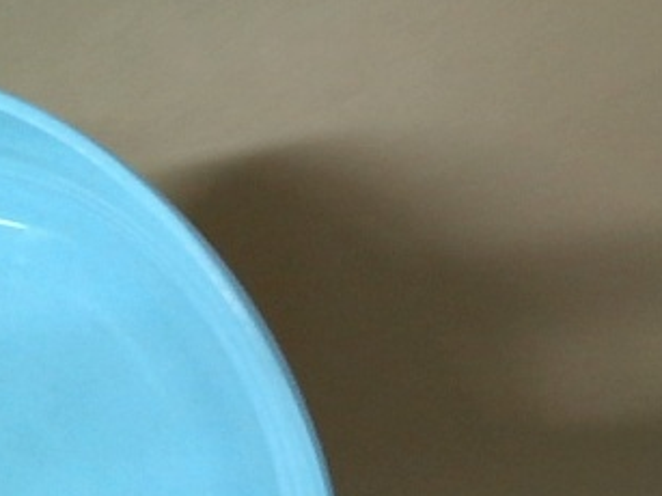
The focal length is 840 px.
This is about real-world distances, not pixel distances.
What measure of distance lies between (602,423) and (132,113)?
20.4 cm

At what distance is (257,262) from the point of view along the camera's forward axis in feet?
1.02

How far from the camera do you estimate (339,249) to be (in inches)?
11.94

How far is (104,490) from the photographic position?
0.18 meters

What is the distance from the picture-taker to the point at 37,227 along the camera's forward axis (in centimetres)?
17.9

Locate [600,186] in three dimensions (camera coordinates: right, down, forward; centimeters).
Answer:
(9.2, -2.1, 27.9)

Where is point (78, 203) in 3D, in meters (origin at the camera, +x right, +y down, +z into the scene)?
(-0.050, -0.009, 0.171)

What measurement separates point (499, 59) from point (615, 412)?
13.0cm

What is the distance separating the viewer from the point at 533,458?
0.971ft

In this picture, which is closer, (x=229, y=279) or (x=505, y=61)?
(x=229, y=279)

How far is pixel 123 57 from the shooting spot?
1.025 feet

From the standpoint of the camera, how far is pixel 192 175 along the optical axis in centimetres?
31.2

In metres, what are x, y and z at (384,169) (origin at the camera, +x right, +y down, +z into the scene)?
(0.019, -0.027, 0.296)

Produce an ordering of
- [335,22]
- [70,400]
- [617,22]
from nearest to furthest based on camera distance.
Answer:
1. [70,400]
2. [617,22]
3. [335,22]

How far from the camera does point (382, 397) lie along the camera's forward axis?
0.31 meters

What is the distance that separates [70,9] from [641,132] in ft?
0.68

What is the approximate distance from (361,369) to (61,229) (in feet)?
0.51

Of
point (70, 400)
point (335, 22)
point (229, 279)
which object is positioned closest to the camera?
point (229, 279)

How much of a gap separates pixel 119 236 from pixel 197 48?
15.2 centimetres

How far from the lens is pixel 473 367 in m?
0.30

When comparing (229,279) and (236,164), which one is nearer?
(229,279)

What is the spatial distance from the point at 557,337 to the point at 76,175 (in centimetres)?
18.4

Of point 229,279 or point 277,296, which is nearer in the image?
point 229,279
